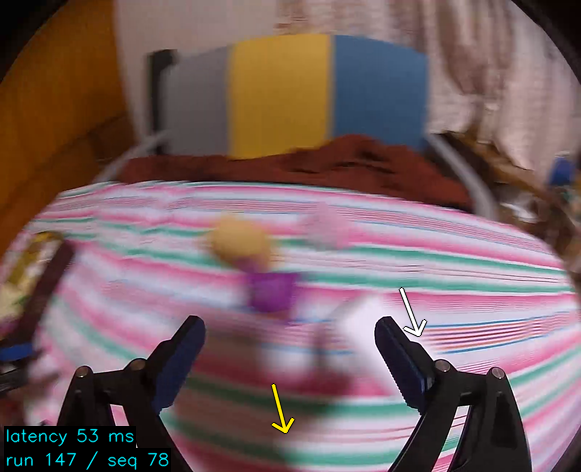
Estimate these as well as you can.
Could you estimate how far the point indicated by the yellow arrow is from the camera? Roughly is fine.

0.13 metres.

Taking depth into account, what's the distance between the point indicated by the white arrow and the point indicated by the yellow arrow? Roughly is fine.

0.14 metres.

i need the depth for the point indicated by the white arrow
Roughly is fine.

0.17 metres.

